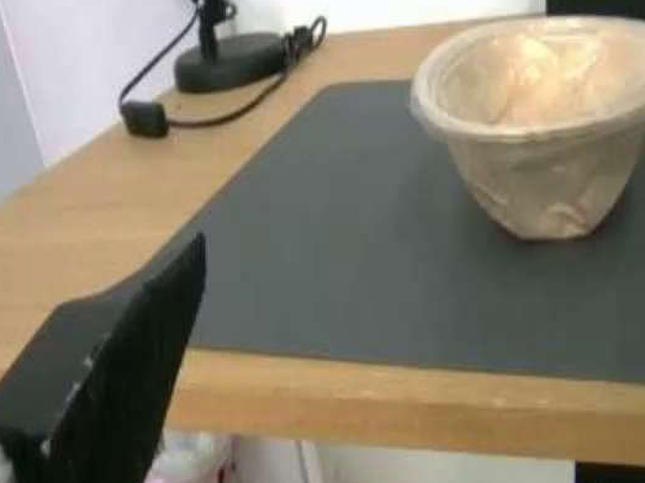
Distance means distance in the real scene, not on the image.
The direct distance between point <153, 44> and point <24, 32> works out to 9.8 inches.
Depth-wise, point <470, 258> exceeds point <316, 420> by 2.0 inches.
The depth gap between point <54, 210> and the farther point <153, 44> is 18.2 inches.
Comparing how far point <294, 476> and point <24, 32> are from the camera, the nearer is point <24, 32>.
